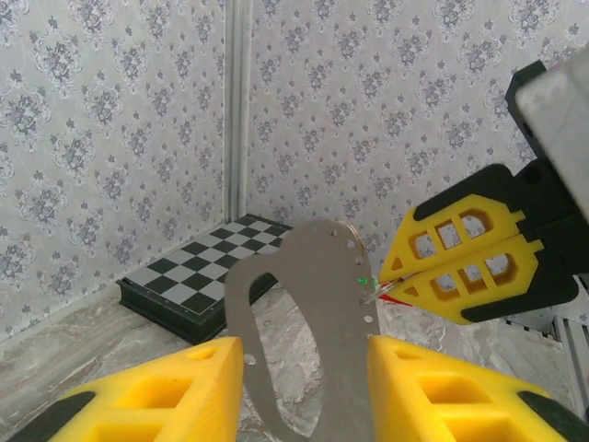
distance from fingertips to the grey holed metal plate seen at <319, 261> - 3.2 inches.
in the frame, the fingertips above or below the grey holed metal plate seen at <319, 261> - Below.
